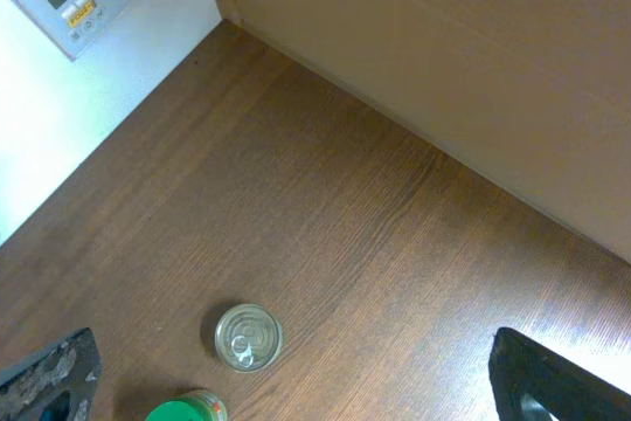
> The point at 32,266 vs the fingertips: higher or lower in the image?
In the image, the point at 32,266 appears higher than the fingertips.
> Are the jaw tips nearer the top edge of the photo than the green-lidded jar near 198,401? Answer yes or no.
Yes.
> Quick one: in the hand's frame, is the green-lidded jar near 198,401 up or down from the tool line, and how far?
Move 0.273 m down.
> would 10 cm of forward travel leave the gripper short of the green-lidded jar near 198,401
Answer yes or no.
yes
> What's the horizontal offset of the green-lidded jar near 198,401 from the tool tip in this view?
Something like 0.104 m to the left.
